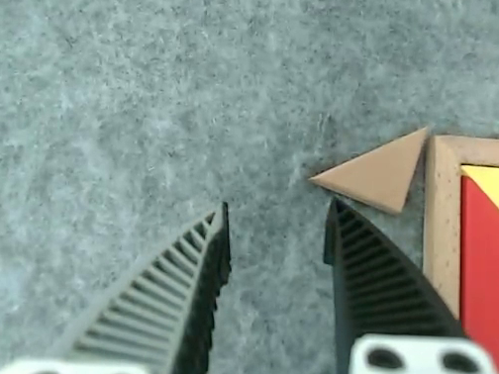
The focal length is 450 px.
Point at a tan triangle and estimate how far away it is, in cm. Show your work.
Position in the image: (378, 174)
Opposite edges: (368, 152), (396, 213)
Size in the image = √((396 - 368)² + (213 - 152)²) = 67 px
Actual size ≈ 2.3 cm
Distance = focal length · actual size / size in the image = 450 · 2.3 / 67 = 15.4 cm
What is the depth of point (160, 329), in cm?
8.3
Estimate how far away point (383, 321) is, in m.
0.084
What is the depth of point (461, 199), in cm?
15.8
